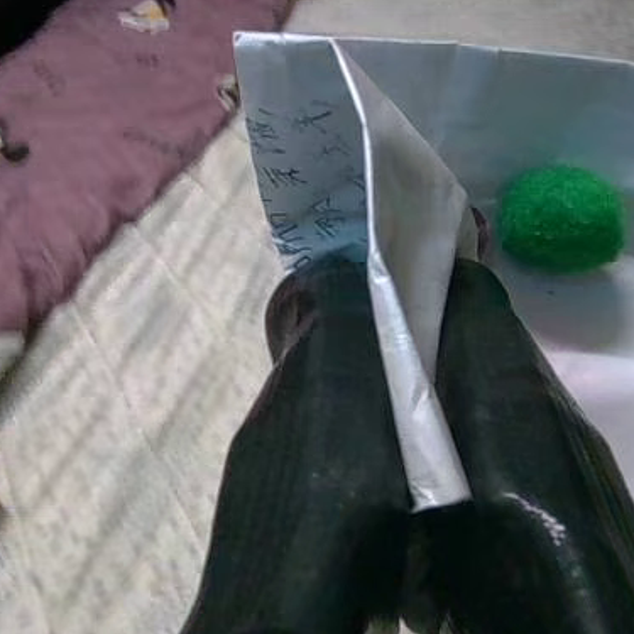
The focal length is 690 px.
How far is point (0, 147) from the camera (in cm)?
88.3
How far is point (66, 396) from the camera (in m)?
0.573
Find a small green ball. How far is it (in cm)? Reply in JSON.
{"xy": [563, 218], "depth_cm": 11.0}
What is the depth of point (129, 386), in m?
0.577
